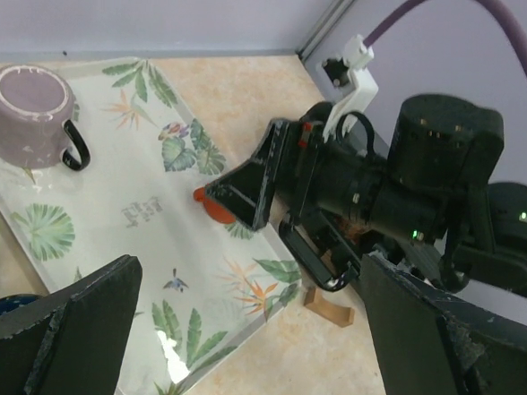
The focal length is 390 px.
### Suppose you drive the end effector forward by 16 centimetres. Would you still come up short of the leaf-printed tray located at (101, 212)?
yes

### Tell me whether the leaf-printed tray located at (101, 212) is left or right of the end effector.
Hmm, left.

